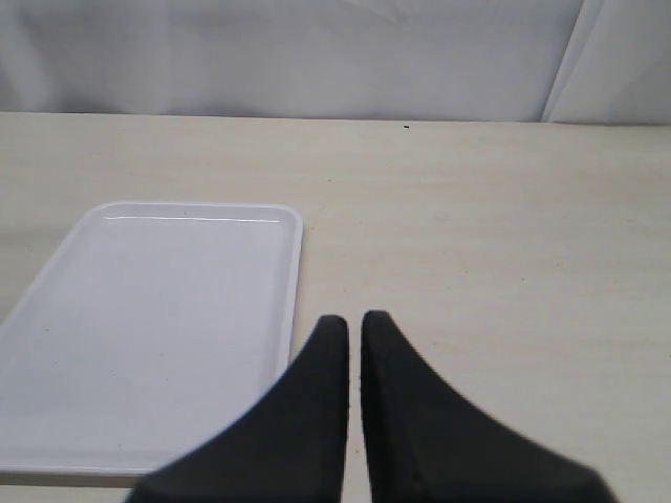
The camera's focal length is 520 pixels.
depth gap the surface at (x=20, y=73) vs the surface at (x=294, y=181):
12.1 cm
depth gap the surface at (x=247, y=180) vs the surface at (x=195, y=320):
16.9 cm
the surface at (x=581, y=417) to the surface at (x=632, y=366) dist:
6.5 cm
